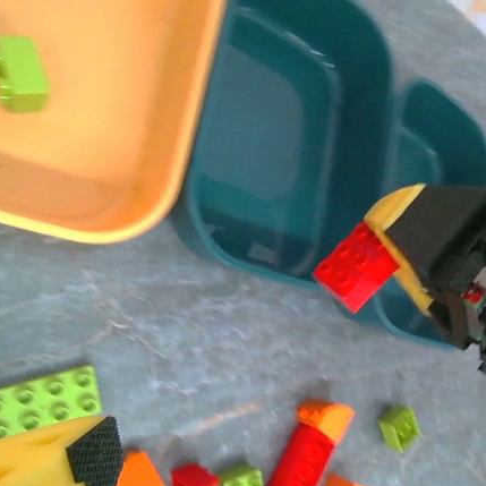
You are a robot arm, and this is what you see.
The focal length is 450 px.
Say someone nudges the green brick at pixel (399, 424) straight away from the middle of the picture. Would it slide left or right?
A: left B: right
B

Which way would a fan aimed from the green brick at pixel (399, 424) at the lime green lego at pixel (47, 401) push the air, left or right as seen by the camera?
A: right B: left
B

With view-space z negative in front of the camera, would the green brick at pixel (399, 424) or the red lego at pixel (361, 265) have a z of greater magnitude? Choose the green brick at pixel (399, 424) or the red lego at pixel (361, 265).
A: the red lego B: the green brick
B

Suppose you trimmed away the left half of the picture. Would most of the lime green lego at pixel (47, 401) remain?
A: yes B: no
B

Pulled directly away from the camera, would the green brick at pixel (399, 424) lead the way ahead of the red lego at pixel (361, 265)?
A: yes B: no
A

